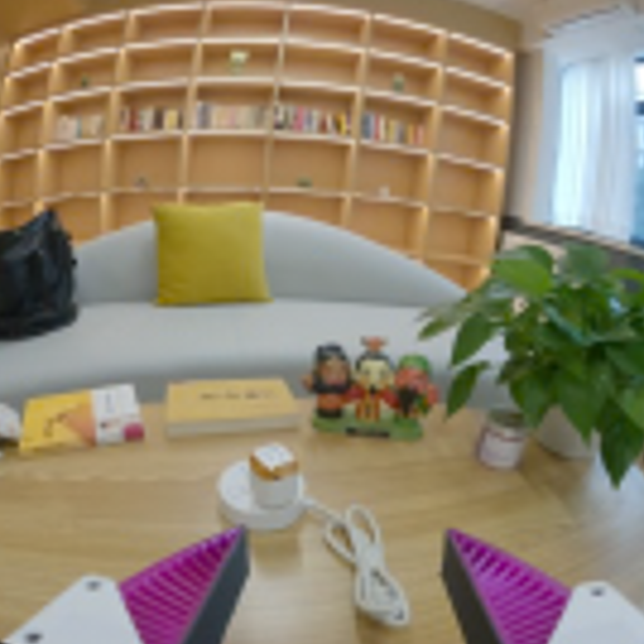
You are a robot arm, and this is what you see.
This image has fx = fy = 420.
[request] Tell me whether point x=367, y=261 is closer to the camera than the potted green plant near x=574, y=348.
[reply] no
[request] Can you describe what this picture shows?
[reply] A gripper with purple ridged fingers is over a wooden table holding books, colorful figurines, a white cable and a leafy plant, with a pale sofa and a large lit bookshelf behind.
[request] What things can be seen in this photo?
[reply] Sofa, cushion, black bag, bookshelf, books, figurines, plant, white cable, table, gripper
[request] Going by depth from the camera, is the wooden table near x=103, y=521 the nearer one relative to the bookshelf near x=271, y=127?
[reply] yes
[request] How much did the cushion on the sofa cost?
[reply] I can't tell what the cushion cost from a photo.
